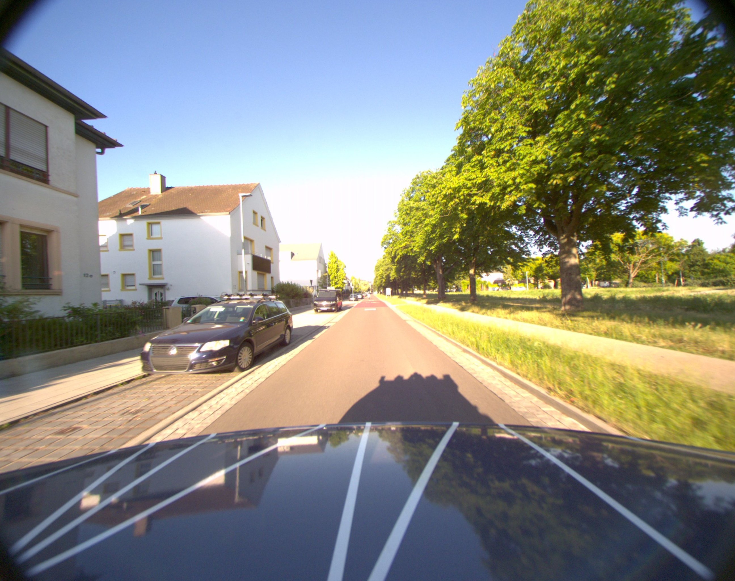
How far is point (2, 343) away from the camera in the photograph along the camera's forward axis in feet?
17.5

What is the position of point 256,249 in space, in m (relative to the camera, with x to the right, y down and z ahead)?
(-9.88, -3.84, 22.59)

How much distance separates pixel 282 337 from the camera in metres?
7.47

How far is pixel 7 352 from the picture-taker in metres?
5.09

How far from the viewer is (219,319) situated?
19.9 feet

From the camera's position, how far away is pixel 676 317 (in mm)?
6715

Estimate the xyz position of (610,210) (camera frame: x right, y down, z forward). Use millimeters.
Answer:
(9837, -3350, 10524)

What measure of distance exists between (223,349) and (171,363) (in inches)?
31.0

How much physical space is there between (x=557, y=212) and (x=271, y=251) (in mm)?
24014

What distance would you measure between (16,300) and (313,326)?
9.22 meters

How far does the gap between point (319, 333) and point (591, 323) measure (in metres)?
9.38

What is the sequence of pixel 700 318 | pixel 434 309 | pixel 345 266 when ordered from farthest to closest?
pixel 345 266
pixel 434 309
pixel 700 318

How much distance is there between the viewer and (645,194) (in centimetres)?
932

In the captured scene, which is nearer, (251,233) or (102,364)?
(102,364)

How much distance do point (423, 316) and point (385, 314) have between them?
312cm

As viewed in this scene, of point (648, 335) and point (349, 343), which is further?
point (349, 343)

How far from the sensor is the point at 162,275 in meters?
18.5

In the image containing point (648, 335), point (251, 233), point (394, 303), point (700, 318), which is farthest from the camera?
point (394, 303)

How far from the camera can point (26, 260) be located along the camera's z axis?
25.1 feet

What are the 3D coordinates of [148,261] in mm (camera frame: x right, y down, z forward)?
(-15873, -2310, 18573)

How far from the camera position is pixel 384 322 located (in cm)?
1153

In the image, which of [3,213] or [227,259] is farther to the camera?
[227,259]

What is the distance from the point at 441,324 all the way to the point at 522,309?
439cm
